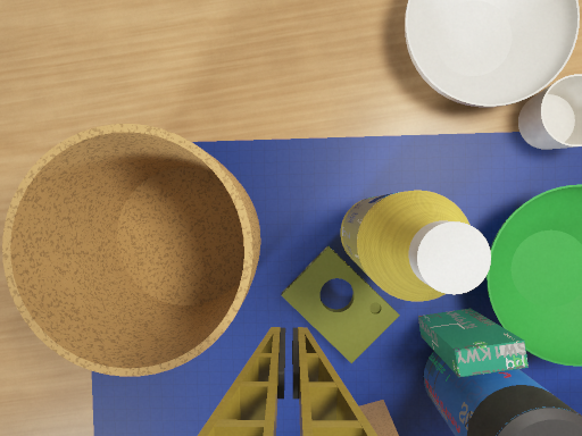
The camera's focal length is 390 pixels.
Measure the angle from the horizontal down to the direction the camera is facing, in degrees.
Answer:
88
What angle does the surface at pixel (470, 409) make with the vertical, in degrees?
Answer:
0
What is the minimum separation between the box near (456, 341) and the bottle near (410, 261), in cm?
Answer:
4.8
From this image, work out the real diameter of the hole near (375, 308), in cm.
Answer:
1.0
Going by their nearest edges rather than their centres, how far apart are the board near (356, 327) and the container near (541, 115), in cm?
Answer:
17.4
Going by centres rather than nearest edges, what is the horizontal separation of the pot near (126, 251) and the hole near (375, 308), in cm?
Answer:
16.9
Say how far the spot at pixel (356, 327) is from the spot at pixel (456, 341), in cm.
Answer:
8.2
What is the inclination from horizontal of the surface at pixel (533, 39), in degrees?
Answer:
30
